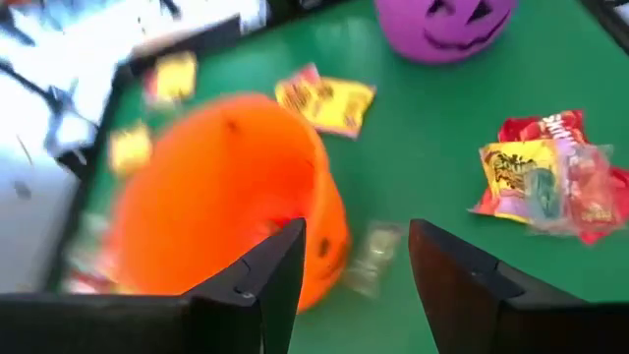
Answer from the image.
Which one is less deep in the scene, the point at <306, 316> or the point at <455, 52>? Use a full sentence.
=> Of the point at <455, 52> and the point at <306, 316>, the one nearer the lens is the point at <306, 316>.
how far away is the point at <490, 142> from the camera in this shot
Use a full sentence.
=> The distance between the camera and the point at <490, 142> comes out to 0.320 m.
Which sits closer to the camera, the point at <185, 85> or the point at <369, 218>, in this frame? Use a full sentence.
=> In the depth comparison of the point at <185, 85> and the point at <369, 218>, the closer one is the point at <369, 218>.
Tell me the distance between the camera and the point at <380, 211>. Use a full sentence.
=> In this image, the depth of the point at <380, 211> is roughly 0.325 m.
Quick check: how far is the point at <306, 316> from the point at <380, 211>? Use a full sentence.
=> The real-world distance between the point at <306, 316> and the point at <380, 211> is approximately 0.125 m.
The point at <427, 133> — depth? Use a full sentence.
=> The point at <427, 133> appears at a camera distance of 0.349 m.
